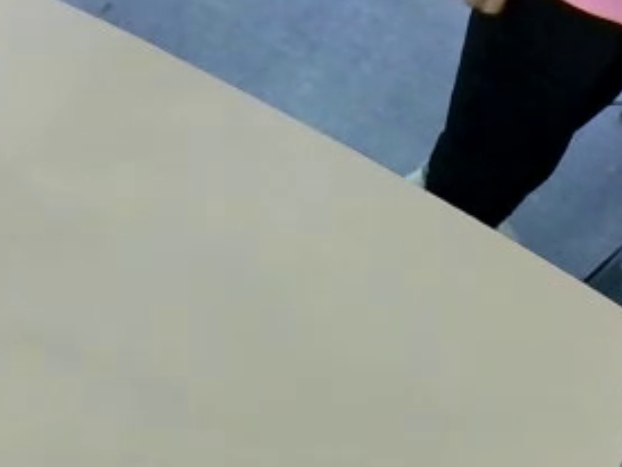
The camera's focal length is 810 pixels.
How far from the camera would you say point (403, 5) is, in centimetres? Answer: 218.0 centimetres.
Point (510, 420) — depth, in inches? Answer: 26.3 inches.
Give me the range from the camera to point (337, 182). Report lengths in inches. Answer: 30.3 inches.
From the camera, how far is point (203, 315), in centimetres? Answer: 68.4 centimetres.
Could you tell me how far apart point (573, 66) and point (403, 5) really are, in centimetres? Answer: 123.4 centimetres.
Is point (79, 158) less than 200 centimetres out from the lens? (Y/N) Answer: Y.
